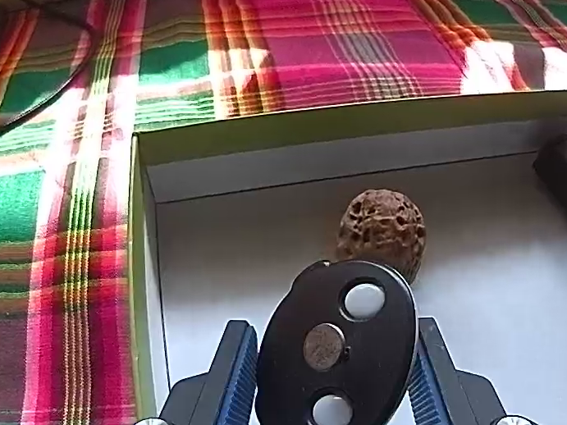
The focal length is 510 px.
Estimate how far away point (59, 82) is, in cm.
22.4
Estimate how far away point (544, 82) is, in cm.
25.1
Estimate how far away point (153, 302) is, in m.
0.139
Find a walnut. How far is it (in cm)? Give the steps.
Pixel: (381, 226)
Edges: (342, 217), (424, 243)
Size in the image = √((424 - 342)² + (243 - 217)²) = 86 px
Physical size ≈ 2.6 cm
Depth = focal length · physical size / size in the image = 510 · 2.6 / 86 = 15.4 cm
